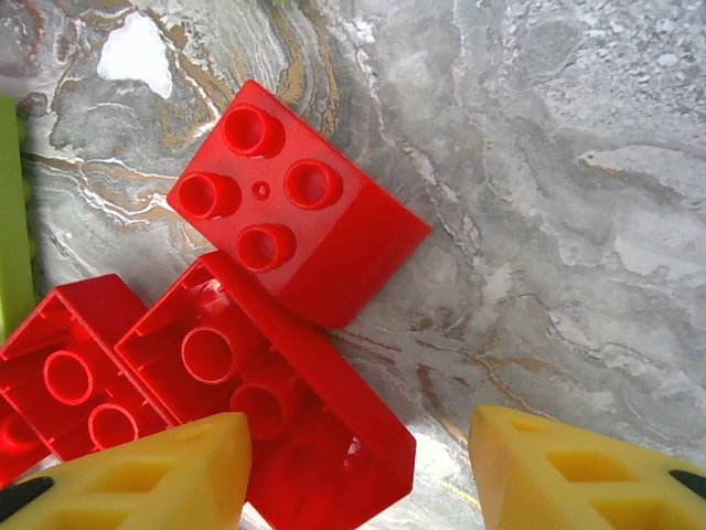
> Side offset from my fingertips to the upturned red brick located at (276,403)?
Left by 1.8 cm
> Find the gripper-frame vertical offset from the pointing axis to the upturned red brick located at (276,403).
Up by 0.6 cm
